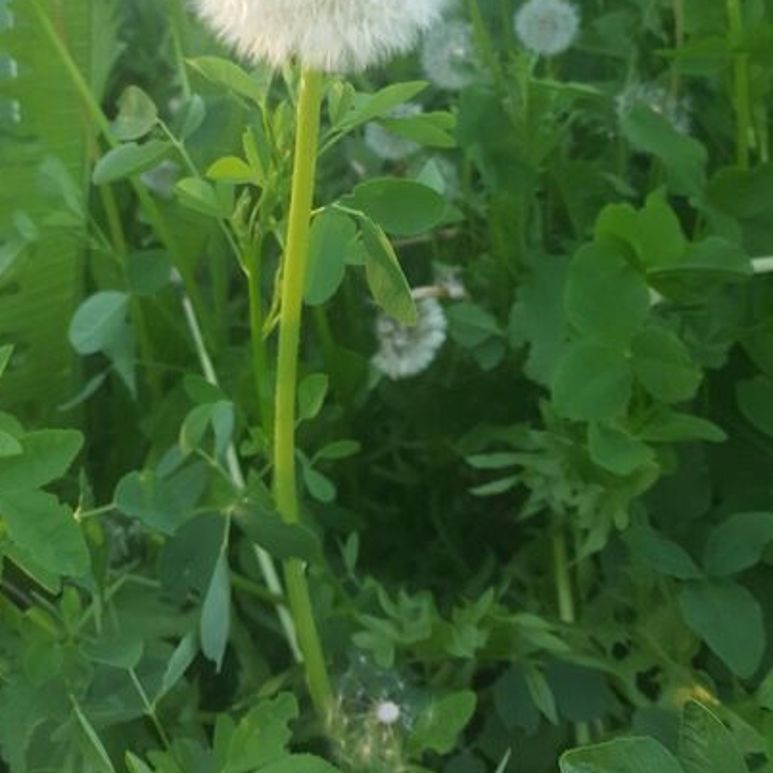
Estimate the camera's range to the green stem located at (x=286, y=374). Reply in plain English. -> The z-distance from the camera to the green stem located at (x=286, y=374) is 372 millimeters.
